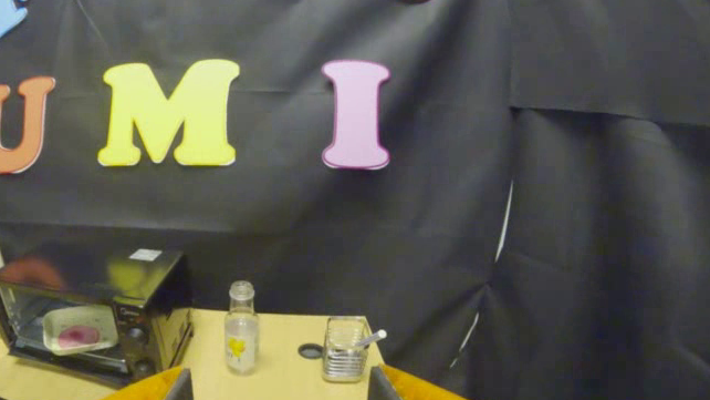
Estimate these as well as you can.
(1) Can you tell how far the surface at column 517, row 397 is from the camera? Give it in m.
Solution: Approx. 0.731 metres
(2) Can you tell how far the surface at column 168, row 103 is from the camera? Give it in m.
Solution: Approx. 0.733 metres
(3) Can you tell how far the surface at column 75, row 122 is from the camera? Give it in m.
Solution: Approx. 0.654 metres
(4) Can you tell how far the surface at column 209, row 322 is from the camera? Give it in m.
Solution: Approx. 0.683 metres
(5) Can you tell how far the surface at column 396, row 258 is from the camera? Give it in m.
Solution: Approx. 0.903 metres
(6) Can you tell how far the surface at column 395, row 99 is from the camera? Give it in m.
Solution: Approx. 0.841 metres
